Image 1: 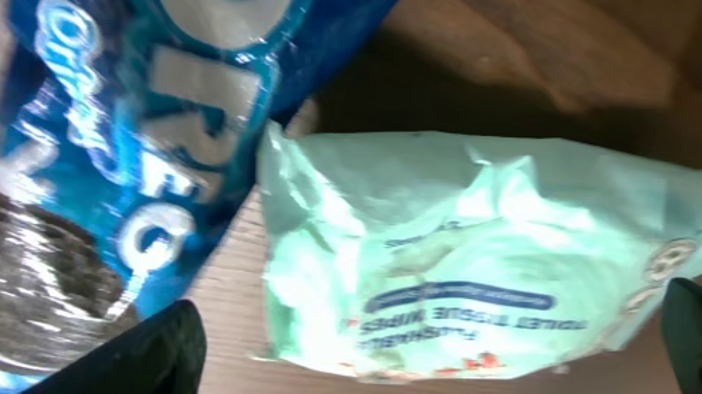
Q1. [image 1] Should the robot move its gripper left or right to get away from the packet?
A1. Left

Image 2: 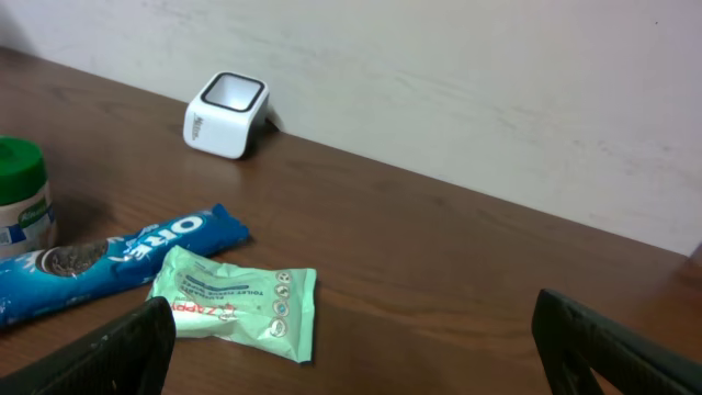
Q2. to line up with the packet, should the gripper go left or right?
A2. Left

